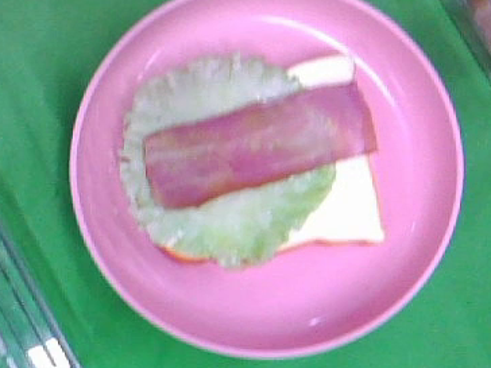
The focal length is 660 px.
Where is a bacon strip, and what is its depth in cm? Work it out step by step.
Position in the image: (261, 143)
Edges: (148, 176), (368, 113)
Size in pixels = √((368 − 148)² + (176 − 113)²) = 229 px
Physical size ≈ 12.5 cm
Distance = focal length × physical size / size in pixels = 660 × 12.5 / 229 = 36.0 cm
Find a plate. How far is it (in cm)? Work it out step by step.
Position in the image: (314, 298)
Edges: (70, 173), (463, 173)
Size in pixels = 463 − 70 = 393 px
Physical size ≈ 21.1 cm
Distance = focal length × physical size / size in pixels = 660 × 21.1 / 393 = 35.4 cm
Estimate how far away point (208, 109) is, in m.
0.356
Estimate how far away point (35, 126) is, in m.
0.379
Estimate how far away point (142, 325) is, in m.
0.383
